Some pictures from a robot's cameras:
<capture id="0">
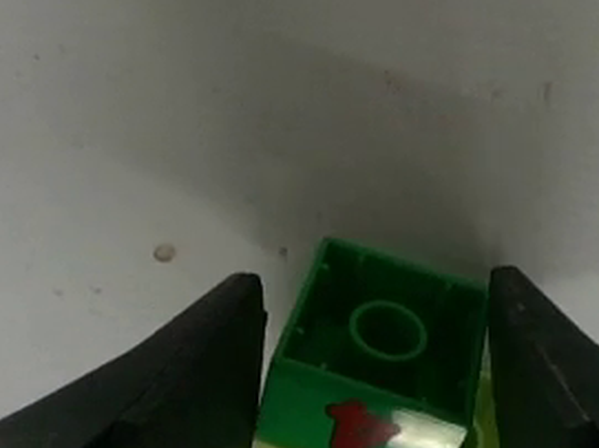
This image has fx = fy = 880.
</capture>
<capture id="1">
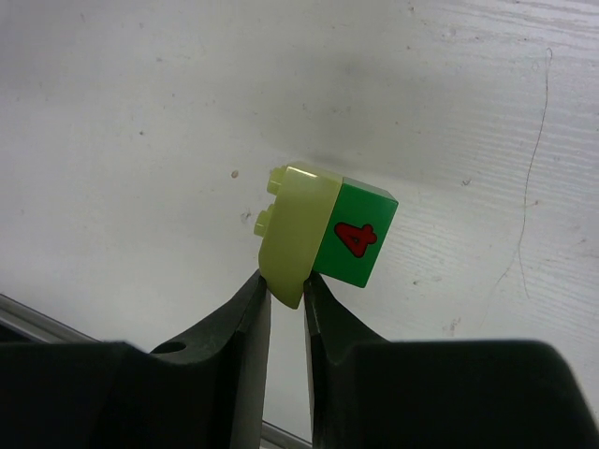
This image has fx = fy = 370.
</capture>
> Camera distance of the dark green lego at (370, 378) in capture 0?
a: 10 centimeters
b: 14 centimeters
b: 14 centimeters
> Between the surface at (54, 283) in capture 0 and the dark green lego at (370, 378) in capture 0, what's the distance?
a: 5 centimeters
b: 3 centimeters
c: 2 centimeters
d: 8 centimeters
d: 8 centimeters
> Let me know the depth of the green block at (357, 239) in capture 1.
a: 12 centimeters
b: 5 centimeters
a: 12 centimeters
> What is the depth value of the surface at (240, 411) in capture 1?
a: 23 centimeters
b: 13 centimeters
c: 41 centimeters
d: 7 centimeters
d: 7 centimeters
